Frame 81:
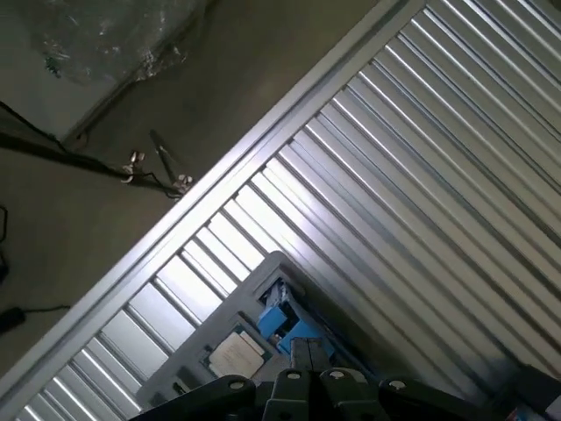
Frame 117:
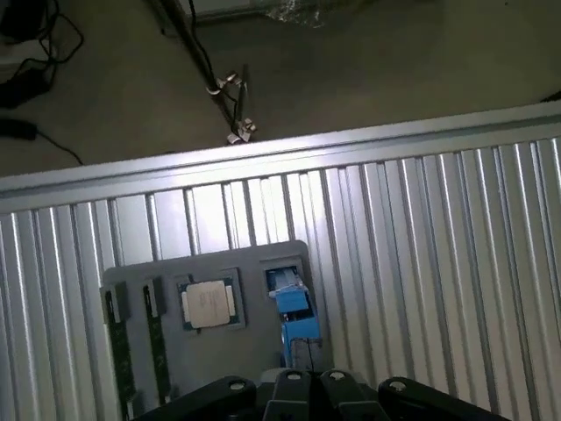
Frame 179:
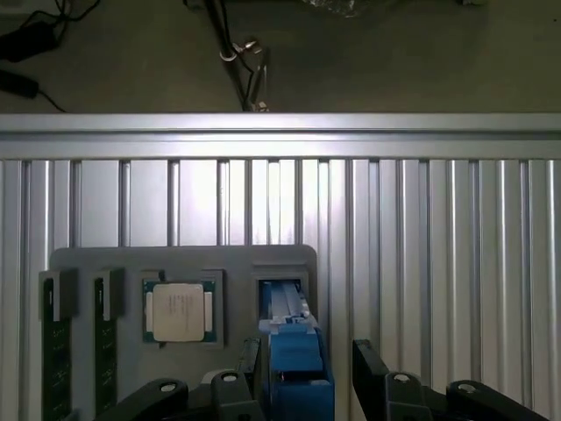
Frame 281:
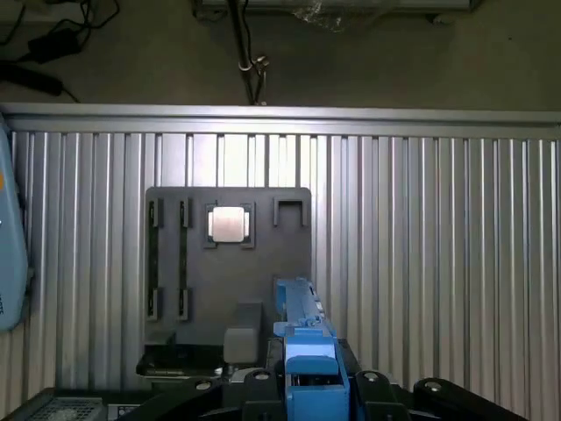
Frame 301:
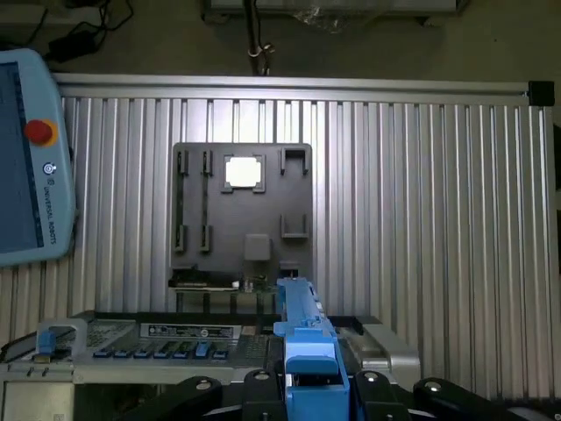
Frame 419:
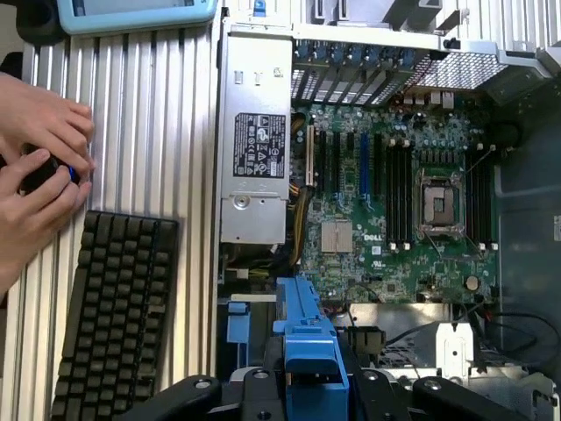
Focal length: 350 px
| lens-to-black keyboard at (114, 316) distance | 17.5 inches |
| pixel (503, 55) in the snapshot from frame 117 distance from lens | 47.3 inches |
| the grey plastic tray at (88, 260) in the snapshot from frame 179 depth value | 10.3 inches |
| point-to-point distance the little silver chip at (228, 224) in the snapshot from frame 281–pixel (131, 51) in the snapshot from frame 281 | 45.8 inches |
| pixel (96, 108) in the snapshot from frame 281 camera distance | 17.1 inches |
